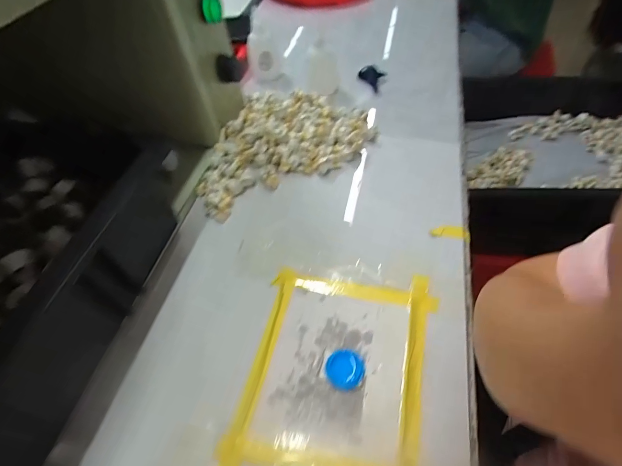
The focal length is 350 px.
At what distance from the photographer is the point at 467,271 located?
1.069 feet

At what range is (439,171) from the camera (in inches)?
16.86

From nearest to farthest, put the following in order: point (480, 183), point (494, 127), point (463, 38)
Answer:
1. point (480, 183)
2. point (494, 127)
3. point (463, 38)

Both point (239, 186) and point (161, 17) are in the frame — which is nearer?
point (161, 17)

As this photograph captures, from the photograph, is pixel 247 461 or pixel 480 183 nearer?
pixel 247 461

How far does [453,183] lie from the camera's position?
422 millimetres

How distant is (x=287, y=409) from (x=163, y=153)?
0.307m

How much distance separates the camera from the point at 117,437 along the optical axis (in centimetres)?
26.7

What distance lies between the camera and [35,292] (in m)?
0.306

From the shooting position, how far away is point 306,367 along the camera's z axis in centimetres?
27.8

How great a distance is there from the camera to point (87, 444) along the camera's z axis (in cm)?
26.5

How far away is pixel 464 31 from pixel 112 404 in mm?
1157

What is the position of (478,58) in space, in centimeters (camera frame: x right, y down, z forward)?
(51.3, -53.2, 101.4)

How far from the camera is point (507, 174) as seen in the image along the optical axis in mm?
559

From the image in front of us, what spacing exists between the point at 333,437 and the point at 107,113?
37.2cm

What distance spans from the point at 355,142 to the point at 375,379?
27.4 cm

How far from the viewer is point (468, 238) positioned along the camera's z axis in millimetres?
350

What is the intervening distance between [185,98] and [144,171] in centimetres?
9.4

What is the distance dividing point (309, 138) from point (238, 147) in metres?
0.085

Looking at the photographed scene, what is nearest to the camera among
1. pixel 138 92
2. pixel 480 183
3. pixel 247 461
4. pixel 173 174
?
pixel 247 461

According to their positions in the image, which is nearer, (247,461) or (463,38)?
(247,461)

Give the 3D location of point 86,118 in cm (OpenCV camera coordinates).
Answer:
(-22.3, -11.5, 37.8)

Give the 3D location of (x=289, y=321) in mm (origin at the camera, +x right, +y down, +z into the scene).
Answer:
(-17, 77, 306)
